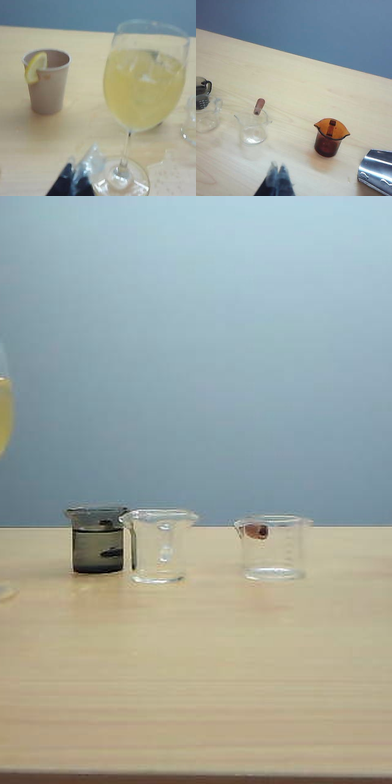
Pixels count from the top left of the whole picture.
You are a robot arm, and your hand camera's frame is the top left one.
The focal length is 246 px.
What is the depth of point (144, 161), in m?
0.348
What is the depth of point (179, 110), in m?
0.467
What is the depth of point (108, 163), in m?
0.338
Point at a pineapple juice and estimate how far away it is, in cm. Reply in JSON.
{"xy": [139, 91], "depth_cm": 21.3}
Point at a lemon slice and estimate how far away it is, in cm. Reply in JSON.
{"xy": [35, 66], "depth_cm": 34.8}
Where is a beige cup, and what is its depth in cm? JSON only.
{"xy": [48, 82], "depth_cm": 37.3}
